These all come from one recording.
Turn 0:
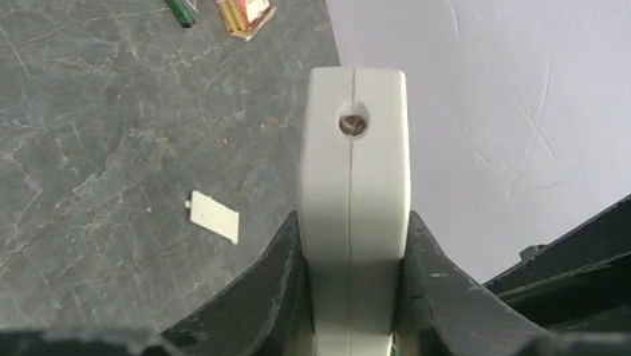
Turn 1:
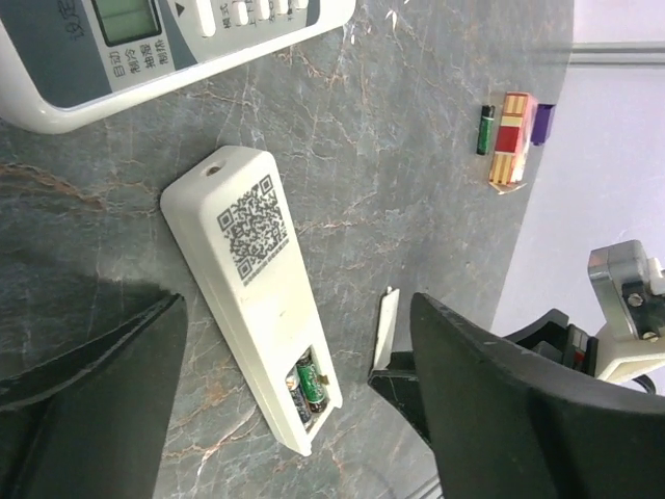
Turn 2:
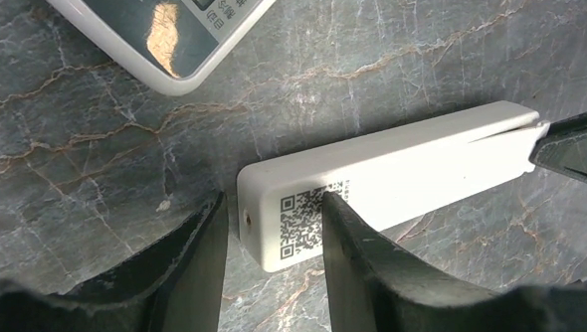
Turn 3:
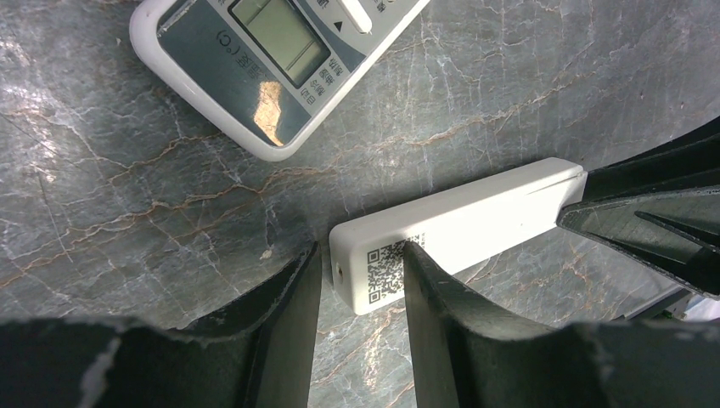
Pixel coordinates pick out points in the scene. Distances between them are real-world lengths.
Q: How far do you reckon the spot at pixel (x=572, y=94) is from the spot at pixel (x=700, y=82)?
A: 17.4 cm
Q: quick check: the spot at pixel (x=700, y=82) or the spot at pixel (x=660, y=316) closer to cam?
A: the spot at pixel (x=700, y=82)
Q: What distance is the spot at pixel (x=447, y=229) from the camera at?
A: 15.9 cm
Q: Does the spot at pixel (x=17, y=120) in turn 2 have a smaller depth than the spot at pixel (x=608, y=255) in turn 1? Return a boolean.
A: true
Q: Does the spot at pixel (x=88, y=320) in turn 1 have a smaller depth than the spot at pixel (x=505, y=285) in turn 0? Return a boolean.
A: true
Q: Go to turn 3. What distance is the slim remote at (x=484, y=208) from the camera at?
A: 16.7 cm
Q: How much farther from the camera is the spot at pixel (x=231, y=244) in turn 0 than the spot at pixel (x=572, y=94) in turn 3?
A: 26.1 cm
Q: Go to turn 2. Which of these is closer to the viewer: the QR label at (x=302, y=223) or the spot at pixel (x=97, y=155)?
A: the spot at pixel (x=97, y=155)
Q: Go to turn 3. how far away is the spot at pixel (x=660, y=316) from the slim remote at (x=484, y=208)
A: 42.5 cm
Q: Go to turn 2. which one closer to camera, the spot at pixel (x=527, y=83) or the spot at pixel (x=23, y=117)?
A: the spot at pixel (x=23, y=117)
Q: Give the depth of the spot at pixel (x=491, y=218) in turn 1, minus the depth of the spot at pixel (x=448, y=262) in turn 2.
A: 28.4 cm
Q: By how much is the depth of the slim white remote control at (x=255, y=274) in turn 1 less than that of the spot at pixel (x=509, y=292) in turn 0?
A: 6.1 cm
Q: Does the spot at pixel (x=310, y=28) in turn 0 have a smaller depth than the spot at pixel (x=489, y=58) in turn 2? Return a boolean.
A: false
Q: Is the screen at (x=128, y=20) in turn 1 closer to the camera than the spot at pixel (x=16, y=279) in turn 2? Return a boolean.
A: true
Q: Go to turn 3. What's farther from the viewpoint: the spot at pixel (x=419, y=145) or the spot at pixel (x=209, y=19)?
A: the spot at pixel (x=419, y=145)
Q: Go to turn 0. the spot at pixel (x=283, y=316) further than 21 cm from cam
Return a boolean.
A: false
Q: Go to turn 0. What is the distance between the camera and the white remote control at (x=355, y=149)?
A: 10.6 cm
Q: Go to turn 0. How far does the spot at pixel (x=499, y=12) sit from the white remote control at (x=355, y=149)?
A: 72.6 cm
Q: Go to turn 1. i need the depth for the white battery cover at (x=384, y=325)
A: 31.6 cm
